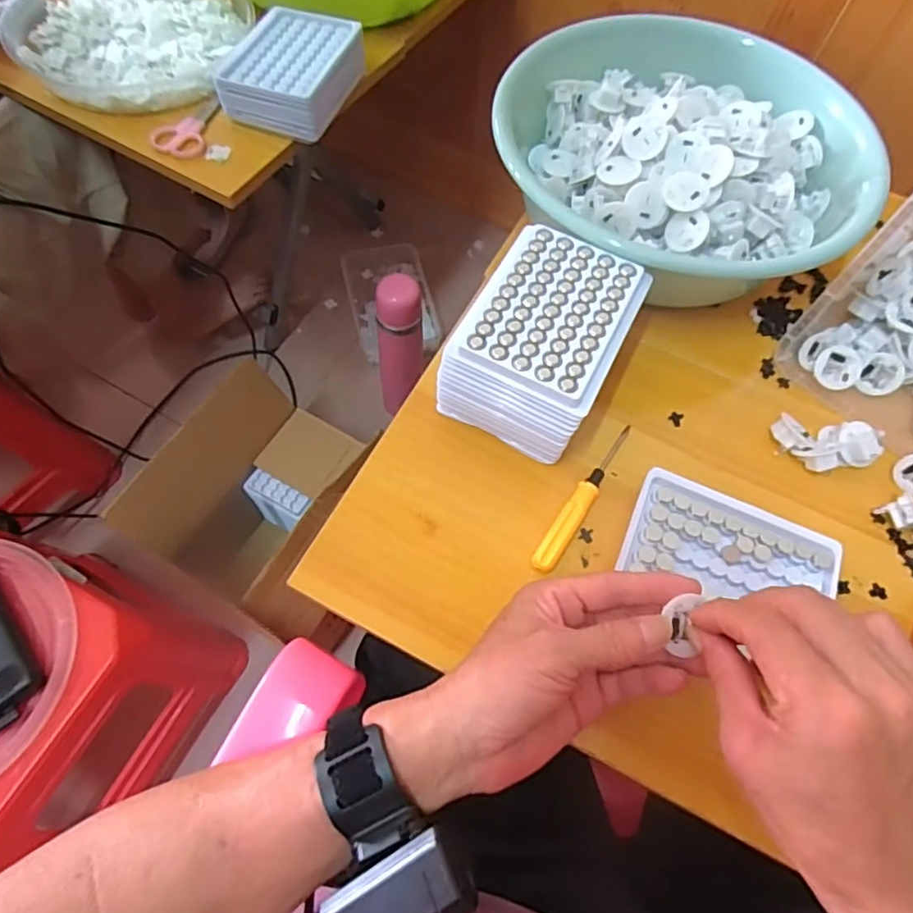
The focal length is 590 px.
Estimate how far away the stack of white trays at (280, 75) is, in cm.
57.7
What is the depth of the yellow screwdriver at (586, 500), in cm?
41.8
